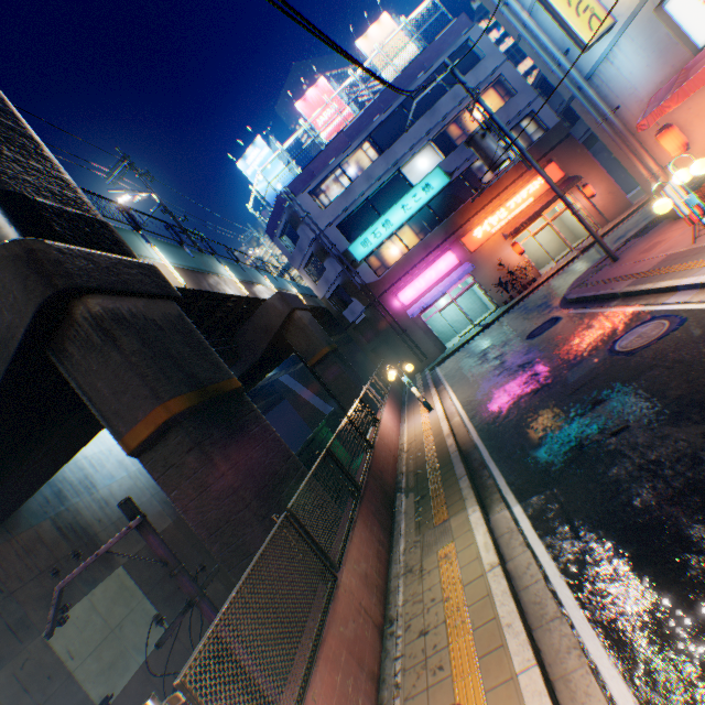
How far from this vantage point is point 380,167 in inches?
922

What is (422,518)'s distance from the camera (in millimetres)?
7094

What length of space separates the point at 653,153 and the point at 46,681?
81.1 feet

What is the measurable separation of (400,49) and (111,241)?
82.7ft

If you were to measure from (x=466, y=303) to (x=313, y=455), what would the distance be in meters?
21.7

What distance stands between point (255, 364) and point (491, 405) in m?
14.5

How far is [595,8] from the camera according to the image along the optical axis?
995cm

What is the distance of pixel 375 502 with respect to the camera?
773 centimetres

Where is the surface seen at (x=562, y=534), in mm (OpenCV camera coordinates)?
(2767, 2404, 4648)

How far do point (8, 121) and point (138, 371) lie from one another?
27.6 feet

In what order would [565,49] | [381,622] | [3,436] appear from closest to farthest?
[381,622], [3,436], [565,49]

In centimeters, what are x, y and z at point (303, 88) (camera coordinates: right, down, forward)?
(-986, -5309, 7094)

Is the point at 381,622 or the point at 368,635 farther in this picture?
the point at 381,622

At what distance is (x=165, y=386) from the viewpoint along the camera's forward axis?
735cm

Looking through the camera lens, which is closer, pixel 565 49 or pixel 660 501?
pixel 660 501

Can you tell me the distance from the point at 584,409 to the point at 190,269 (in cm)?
1407

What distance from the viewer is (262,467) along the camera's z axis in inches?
323

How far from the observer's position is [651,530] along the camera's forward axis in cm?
387

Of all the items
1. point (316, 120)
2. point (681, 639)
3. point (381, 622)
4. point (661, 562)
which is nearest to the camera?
point (681, 639)

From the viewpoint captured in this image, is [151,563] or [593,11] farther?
[151,563]

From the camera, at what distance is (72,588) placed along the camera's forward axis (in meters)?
11.9

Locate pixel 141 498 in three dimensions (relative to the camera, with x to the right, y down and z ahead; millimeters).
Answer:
(-9566, 6619, 15984)

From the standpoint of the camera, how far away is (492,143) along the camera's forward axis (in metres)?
13.2
